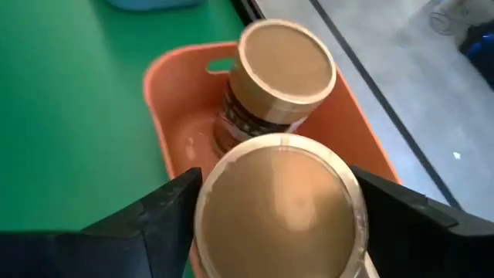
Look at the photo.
- gripper has to go left to reach the lid located at (232, 192)?
- yes
- In 3D, how far are the fingertips from the tan-lidded spice jar located at (278, 202)? Reply in plain English.
- About 28 millimeters straight-line.
- Please tell me the depth of the lid located at (232, 192) as seen from the camera. Reply in plain English.
- 84 millimeters, roughly.
